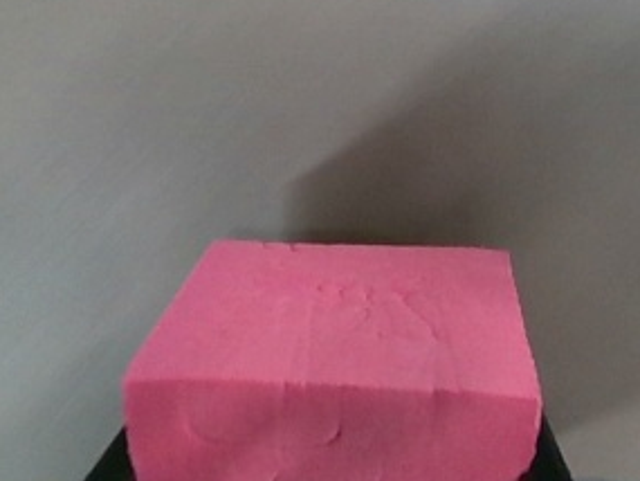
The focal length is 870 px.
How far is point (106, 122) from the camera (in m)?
0.197
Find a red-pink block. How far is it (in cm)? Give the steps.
Pixel: (333, 401)
Edge pixels: (131, 445), (533, 445)
Apparent size = 533 - 131 = 402 px
True size: about 5.7 cm
Depth = focal length * true size / apparent size = 870 * 5.7 / 402 = 12.3 cm
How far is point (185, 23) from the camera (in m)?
0.191
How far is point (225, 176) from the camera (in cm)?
19.6
